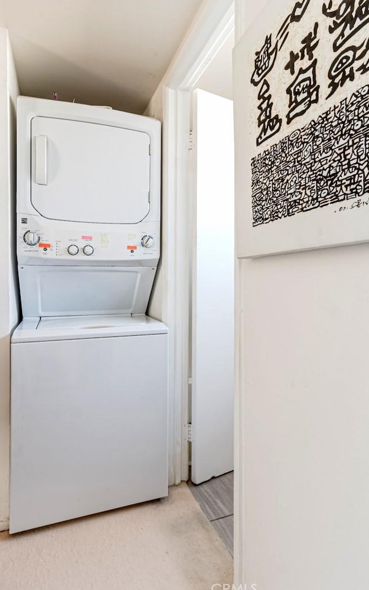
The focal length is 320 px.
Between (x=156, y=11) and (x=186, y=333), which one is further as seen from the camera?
(x=186, y=333)

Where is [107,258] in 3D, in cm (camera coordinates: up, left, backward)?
(21, 44, -181)

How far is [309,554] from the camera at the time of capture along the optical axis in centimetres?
76

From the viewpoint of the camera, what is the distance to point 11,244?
5.30 feet

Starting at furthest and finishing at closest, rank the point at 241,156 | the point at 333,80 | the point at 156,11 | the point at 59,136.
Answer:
the point at 59,136
the point at 156,11
the point at 241,156
the point at 333,80

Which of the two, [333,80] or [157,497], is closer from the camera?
[333,80]

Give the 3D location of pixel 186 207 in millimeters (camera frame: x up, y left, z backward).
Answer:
(521, -14, -1914)

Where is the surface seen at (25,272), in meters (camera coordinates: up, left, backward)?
(0.12, 0.85, -1.71)

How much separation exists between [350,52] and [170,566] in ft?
5.88

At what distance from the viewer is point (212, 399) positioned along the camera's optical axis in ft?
6.39

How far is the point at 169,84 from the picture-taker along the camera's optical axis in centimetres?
179

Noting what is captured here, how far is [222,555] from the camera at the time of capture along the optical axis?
1394 millimetres

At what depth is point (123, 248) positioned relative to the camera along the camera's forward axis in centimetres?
184

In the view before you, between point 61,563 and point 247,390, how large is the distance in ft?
3.77

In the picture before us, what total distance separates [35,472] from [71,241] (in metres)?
1.15

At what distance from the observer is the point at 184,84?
1764 millimetres

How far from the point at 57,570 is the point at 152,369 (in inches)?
35.6

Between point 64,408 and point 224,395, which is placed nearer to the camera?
point 64,408

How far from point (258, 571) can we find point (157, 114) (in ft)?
7.33

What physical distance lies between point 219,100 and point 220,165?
1.26ft

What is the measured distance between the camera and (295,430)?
2.65ft

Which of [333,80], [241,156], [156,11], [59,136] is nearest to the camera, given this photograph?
[333,80]

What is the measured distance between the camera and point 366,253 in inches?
24.4
